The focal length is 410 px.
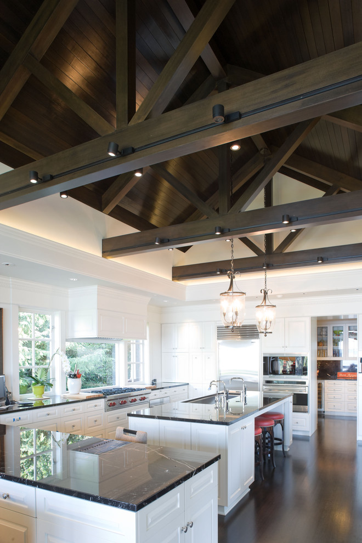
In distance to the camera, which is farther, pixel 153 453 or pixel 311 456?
pixel 311 456

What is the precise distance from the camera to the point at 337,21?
3875 mm

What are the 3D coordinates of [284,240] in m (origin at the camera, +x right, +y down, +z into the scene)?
(1.78, -0.53, 7.00)

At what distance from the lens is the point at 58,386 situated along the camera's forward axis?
20.4 feet

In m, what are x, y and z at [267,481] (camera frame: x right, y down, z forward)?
(1.06, 2.57, 4.98)

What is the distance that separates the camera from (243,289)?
24.9 feet

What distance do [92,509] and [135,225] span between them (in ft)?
17.3

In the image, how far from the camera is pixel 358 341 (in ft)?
23.8

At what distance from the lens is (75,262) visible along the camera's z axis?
529 cm

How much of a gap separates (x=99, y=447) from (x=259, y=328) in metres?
3.17

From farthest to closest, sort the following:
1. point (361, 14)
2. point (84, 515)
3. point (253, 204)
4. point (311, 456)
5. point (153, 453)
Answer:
1. point (253, 204)
2. point (311, 456)
3. point (361, 14)
4. point (153, 453)
5. point (84, 515)

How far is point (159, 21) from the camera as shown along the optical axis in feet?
14.0

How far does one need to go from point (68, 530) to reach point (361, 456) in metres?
5.45

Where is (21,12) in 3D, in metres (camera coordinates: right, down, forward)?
(-1.46, -2.36, 3.72)

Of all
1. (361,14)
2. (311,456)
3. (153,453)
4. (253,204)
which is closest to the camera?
(153,453)

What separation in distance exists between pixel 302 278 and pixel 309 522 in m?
4.05

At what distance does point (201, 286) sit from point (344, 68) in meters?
6.04

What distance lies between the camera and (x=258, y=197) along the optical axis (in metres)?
7.93

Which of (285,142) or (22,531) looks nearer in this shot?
(22,531)

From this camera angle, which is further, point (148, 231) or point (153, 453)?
point (148, 231)

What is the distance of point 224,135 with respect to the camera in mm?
2545

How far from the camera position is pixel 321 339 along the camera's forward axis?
33.3 ft

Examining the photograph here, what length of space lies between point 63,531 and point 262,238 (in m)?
6.60
